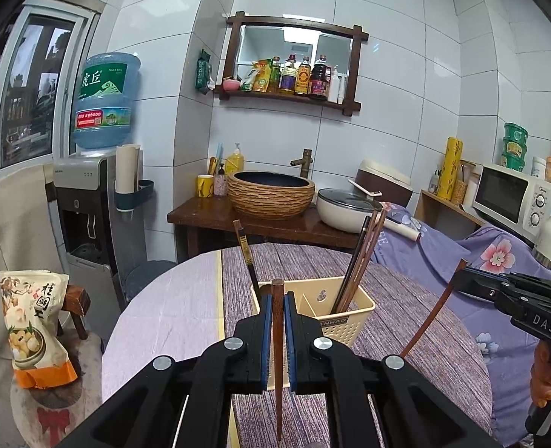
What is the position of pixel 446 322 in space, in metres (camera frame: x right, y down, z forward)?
(0.424, 0.236, 0.419)

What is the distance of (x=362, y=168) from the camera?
41.83 inches

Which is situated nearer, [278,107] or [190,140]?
[190,140]

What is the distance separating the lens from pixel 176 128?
32.40 inches

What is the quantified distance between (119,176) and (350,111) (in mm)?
1098

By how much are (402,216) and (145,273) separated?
111.9cm

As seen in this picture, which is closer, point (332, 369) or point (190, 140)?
point (332, 369)

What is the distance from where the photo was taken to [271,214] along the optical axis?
901mm

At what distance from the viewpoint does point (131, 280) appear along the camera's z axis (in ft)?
2.685

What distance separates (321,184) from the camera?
49.51 inches

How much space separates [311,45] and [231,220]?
1.047 metres

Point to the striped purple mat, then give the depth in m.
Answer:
(411, 287), 0.564 m

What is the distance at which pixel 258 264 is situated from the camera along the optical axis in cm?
59.2

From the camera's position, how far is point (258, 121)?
3.811 feet

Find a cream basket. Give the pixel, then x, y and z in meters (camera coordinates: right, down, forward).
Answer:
[354,313], at (0.091, 0.101, 0.239)

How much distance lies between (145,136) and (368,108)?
3.664ft

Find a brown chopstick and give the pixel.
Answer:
[278, 362]

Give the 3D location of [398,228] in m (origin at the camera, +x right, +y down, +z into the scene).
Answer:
(0.473, 0.010, 0.803)

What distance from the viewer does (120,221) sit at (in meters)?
0.765

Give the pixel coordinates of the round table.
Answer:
(165,309)
